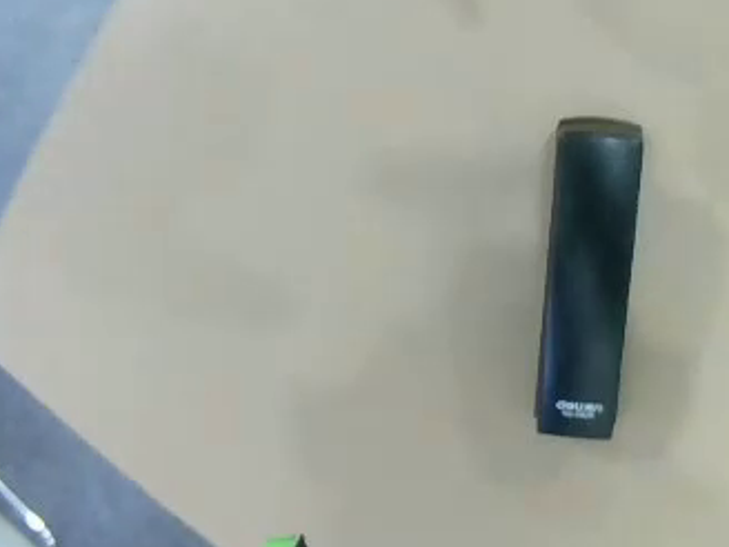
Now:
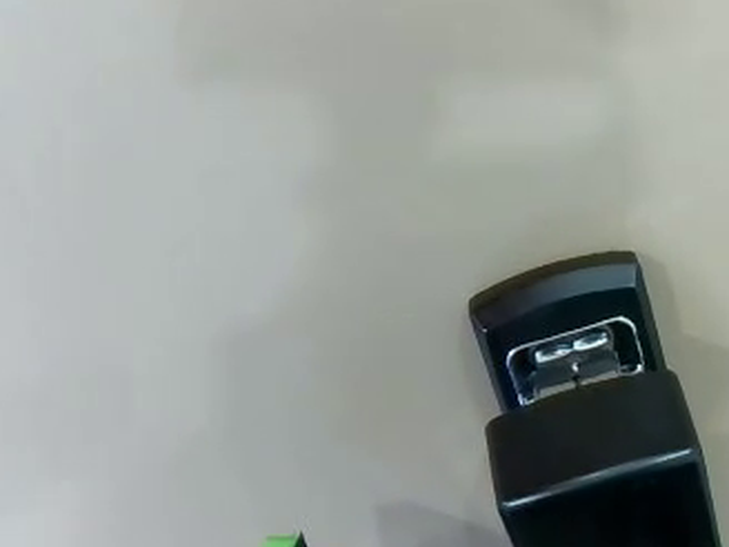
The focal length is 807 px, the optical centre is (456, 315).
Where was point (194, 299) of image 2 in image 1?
[431, 71]
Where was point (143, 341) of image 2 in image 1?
[394, 81]
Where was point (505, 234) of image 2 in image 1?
[586, 97]
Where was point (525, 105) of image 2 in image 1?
[616, 46]
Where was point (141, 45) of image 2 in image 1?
out of view
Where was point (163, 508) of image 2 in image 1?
[353, 171]
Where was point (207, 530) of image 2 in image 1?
[370, 192]
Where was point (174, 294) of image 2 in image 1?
[422, 65]
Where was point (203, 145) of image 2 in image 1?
[469, 6]
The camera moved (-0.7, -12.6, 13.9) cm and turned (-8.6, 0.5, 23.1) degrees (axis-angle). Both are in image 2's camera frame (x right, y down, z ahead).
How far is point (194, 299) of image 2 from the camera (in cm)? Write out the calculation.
Same point in image 1: (431, 71)
Lens distortion: too large to triangulate
Depth: about 15.5 cm
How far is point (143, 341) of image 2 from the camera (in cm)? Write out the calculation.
Same point in image 1: (394, 81)
Lens distortion: too large to triangulate
Depth: about 15.8 cm
